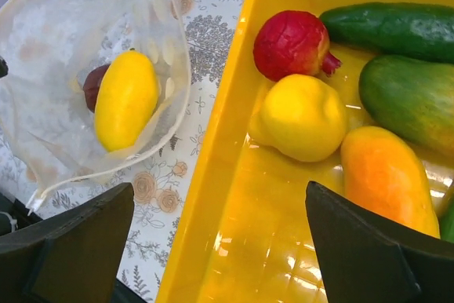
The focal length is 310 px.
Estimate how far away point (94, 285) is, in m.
0.104
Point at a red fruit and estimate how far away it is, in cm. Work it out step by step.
Location: (292, 41)
Opposite edges: (253, 49), (329, 40)
Size in pixels = √((329 - 253)² + (49 - 40)²) = 77 px
Real size ≈ 6.5 cm
Depth = focal length × real size / size in pixels = 310 × 6.5 / 77 = 26.2 cm
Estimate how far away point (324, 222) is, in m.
0.124
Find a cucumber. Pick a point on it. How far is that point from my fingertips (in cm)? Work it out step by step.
Where the fingertips would meet: at (219, 190), depth ≈ 14.9 cm
Cucumber: at (430, 33), depth ≈ 22.9 cm
Forward = object depth - fingertip depth = 22.9 - 14.9 = 8.0 cm
Right of the fingertips ≈ 15.8 cm
Down from the fingertips ≈ -10.8 cm
Total distance = √(forward² + right² + down²) = √(8.0² + 15.8² + (-10.8)²) = 20.7 cm
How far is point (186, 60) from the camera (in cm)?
36.3
